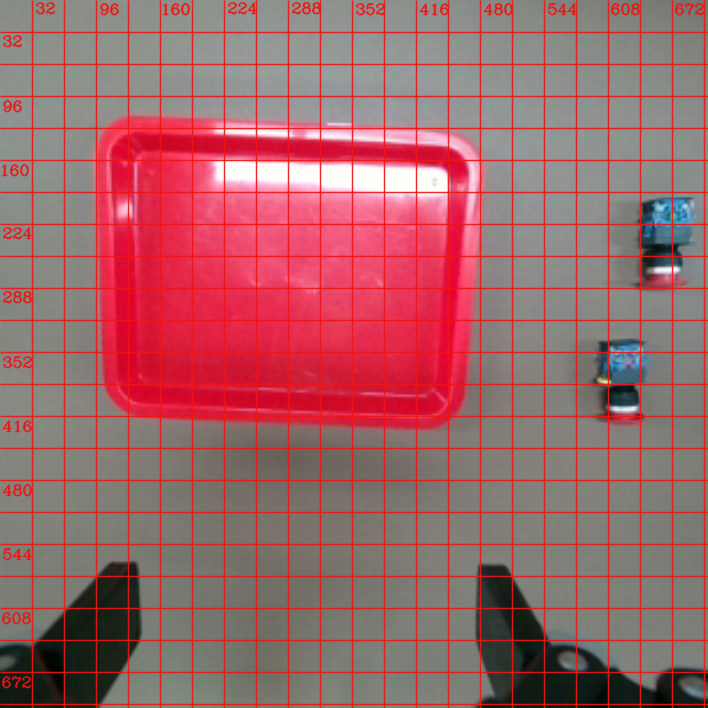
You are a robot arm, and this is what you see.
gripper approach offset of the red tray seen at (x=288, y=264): 14.7 inches
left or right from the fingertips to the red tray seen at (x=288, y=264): left
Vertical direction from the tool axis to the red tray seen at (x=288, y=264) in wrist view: up
